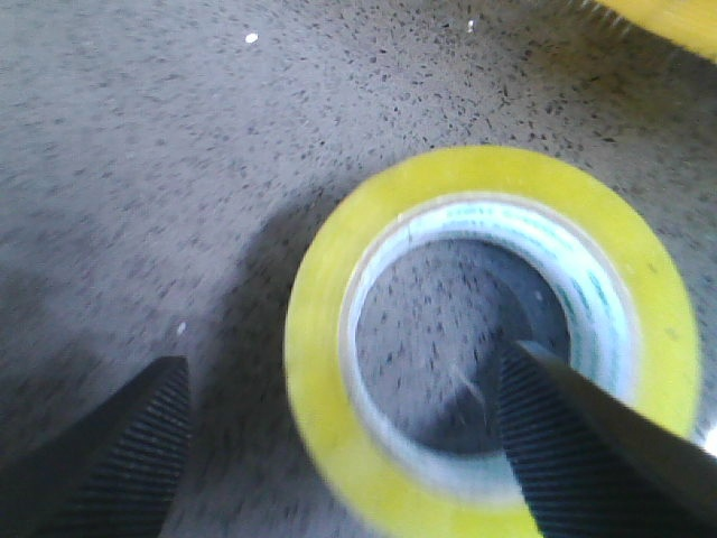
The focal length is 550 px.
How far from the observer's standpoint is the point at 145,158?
8.92 inches

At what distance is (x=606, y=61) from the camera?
8.62 inches

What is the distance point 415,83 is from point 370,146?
1.26 inches

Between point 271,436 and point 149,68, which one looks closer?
point 271,436

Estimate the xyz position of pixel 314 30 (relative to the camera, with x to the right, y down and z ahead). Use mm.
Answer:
(-19, -90, 233)

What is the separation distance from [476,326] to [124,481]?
0.145m

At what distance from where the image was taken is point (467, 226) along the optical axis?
7.34 inches

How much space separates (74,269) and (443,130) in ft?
0.510

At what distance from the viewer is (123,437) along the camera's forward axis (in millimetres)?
82

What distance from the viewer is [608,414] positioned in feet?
0.270

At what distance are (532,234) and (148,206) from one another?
0.148 metres

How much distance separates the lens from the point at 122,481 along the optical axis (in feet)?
0.267

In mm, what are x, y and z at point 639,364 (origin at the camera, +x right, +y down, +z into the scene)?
(82, 35, 163)

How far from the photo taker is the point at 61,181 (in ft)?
0.743

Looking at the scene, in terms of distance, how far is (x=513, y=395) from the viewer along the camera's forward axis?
10.8 centimetres

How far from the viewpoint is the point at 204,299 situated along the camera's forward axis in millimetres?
213

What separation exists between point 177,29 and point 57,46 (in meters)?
0.053

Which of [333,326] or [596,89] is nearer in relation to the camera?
[333,326]

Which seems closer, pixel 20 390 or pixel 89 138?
pixel 20 390

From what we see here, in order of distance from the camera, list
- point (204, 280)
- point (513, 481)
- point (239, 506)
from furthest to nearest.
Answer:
point (204, 280), point (239, 506), point (513, 481)

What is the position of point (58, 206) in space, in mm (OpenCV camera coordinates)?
(-121, -15, 224)

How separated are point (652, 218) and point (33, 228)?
9.45 inches

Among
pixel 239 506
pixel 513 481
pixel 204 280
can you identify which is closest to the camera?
pixel 513 481
